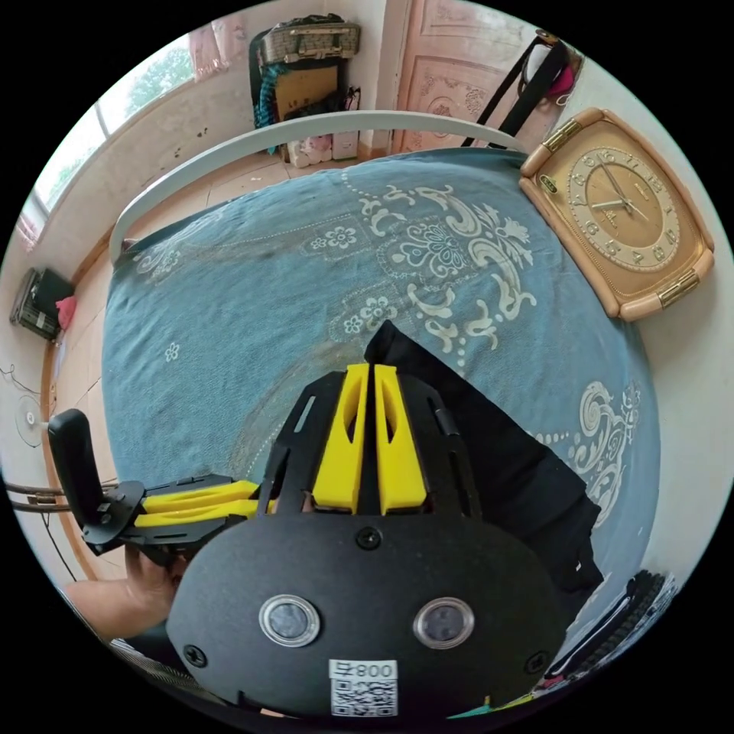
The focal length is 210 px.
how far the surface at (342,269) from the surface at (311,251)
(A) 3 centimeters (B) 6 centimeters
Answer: (B)
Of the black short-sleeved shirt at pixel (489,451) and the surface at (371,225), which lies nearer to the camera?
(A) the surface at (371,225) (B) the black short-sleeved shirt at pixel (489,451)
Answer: (B)
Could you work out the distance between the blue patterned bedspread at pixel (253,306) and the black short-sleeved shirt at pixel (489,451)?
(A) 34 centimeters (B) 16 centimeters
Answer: (A)
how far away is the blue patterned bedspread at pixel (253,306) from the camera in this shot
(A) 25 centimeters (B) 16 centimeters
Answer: (A)
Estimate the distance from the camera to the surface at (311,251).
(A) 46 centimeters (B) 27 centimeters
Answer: (B)
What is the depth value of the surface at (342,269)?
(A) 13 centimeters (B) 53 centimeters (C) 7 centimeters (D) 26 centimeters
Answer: (D)
